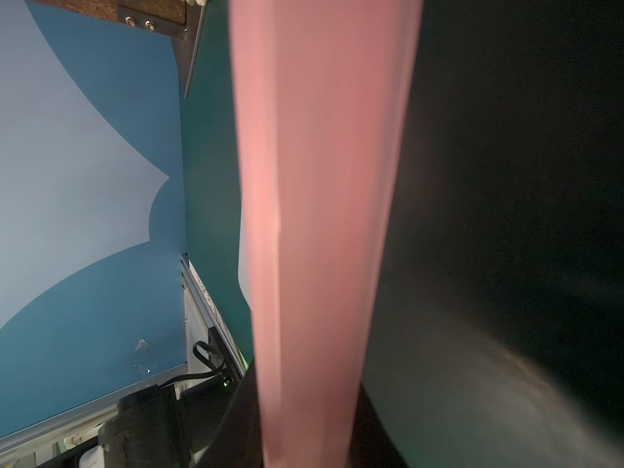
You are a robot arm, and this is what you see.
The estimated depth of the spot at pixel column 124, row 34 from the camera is 34.7 centimeters.
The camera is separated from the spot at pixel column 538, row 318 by 9.0 centimeters.
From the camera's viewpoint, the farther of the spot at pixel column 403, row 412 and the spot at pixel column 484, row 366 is the spot at pixel column 403, row 412.
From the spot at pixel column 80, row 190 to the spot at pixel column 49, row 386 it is 37.6 centimeters.
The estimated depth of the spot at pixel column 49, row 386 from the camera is 48.0 centimeters.
